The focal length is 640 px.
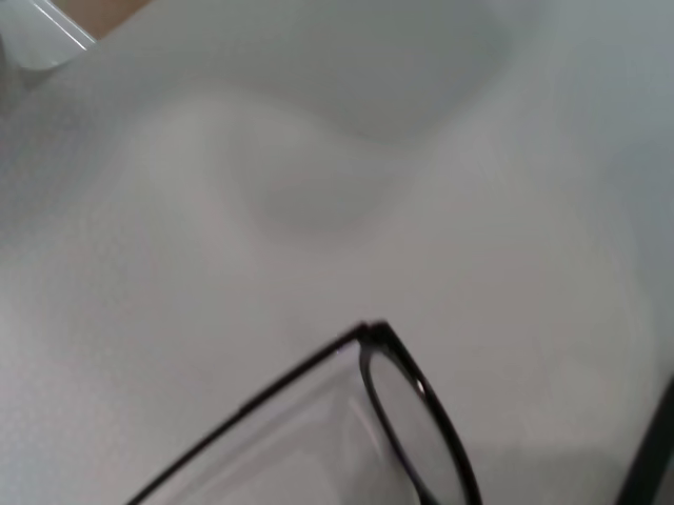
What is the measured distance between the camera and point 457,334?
0.239 m

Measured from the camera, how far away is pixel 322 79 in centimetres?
26.6

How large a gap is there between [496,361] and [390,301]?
4.6 cm

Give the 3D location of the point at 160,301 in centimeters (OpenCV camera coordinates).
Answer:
(-6.6, 1.7, 22.9)

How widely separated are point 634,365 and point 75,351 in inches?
8.23

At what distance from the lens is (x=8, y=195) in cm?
22.7

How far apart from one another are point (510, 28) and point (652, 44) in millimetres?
64

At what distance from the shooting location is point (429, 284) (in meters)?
0.242

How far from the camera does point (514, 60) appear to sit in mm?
271

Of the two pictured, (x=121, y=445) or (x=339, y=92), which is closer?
(x=121, y=445)

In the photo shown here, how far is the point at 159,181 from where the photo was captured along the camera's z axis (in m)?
0.240

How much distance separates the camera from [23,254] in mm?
223

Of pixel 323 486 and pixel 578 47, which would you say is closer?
pixel 323 486

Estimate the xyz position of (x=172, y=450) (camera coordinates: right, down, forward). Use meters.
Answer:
(-0.058, 0.066, 0.216)

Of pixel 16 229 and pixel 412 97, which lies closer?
pixel 16 229

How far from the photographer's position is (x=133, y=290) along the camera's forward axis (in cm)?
22.7

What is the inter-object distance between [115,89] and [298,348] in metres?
0.121

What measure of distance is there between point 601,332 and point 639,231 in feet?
0.150

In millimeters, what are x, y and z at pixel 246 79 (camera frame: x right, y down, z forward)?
(-39, -71, 259)

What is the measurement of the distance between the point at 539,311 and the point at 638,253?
0.173 ft

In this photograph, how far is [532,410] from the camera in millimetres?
241
